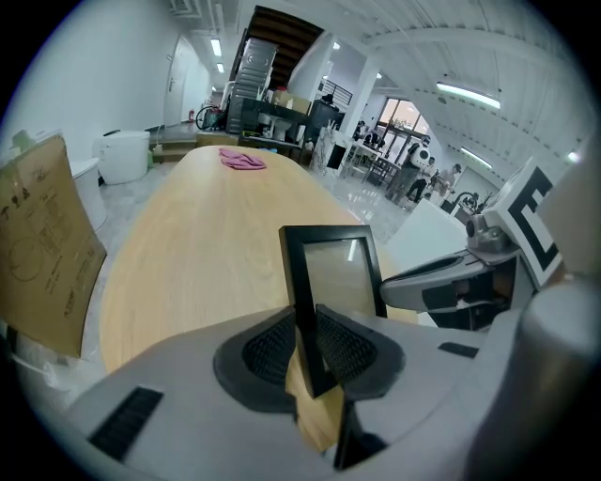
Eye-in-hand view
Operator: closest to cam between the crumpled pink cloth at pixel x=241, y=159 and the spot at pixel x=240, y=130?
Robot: The crumpled pink cloth at pixel x=241, y=159.
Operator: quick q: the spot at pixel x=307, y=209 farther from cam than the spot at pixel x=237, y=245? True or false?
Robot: True.
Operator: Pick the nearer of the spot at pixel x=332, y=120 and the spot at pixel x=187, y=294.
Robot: The spot at pixel x=187, y=294.
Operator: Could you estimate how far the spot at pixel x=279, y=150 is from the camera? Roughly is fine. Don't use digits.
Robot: Two thousand two hundred forty-three millimetres.
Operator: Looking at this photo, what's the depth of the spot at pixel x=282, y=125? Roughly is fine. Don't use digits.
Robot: Two thousand eighty-four millimetres.
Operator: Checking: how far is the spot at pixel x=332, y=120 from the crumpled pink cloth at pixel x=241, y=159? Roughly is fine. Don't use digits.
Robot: Two thousand five hundred ninety-one millimetres.
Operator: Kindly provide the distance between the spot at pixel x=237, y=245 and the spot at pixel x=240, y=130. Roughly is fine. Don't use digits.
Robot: Two thousand one hundred fifty-one millimetres.
